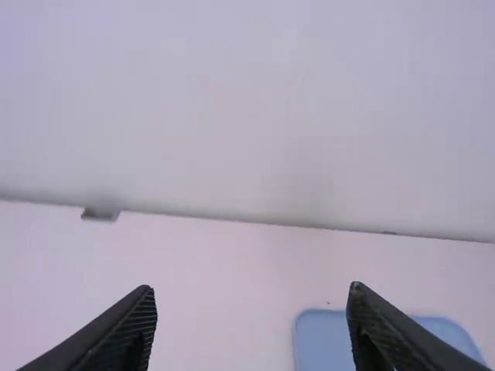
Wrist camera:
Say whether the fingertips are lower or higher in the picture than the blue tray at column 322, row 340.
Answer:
higher
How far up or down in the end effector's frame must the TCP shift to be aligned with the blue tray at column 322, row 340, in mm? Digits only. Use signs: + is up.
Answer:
-305
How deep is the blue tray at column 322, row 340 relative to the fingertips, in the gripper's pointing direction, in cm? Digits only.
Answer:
22.0
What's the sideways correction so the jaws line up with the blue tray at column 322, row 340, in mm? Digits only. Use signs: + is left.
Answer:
-102
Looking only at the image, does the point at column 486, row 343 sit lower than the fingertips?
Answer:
yes
